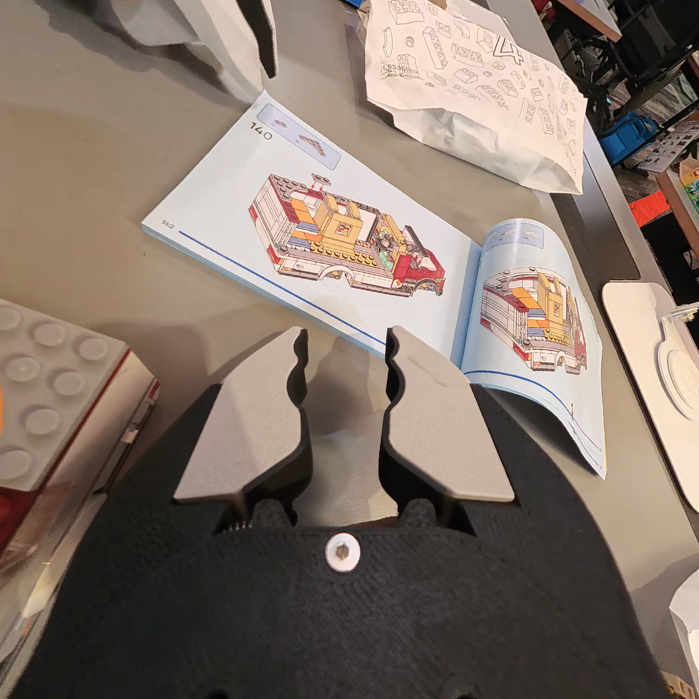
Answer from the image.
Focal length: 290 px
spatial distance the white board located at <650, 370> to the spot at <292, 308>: 35.9 cm.
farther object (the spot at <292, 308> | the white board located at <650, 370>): The white board located at <650, 370>.
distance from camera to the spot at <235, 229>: 15.4 cm.
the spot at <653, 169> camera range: 283.7 cm.
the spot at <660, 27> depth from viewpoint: 226.4 cm.
